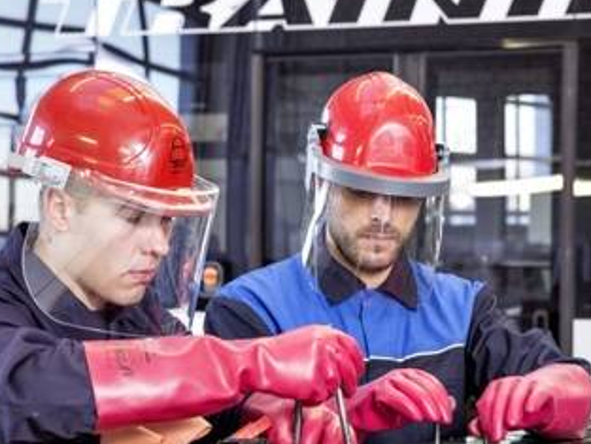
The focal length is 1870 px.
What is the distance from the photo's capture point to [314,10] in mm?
7973

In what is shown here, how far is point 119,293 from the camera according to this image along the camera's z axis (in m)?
3.18

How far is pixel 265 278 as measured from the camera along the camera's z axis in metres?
4.09

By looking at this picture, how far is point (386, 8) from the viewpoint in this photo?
308 inches

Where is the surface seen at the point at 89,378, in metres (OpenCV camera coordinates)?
(-0.31, 0.23, 2.83)

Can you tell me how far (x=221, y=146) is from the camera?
819 centimetres

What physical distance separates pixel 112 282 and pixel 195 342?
0.36 m

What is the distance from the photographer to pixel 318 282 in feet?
13.4

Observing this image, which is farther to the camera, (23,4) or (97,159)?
(23,4)

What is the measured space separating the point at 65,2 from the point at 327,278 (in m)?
4.69

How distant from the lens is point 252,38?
8094 mm

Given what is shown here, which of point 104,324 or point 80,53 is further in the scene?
point 80,53

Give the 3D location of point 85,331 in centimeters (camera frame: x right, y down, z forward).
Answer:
(-35, 18, 319)

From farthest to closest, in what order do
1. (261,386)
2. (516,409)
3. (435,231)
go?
(435,231) > (516,409) > (261,386)

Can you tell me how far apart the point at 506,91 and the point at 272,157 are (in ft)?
3.58

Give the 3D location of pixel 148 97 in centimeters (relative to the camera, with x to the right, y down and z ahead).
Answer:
(-25, -21, 325)

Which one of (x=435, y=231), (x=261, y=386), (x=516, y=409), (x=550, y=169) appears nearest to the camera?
(x=261, y=386)

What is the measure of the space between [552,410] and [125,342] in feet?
3.86

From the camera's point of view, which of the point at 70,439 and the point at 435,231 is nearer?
the point at 70,439

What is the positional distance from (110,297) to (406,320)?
1069mm

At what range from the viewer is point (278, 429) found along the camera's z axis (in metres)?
3.18

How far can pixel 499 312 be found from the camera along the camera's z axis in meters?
4.29

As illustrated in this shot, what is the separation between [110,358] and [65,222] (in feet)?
1.31
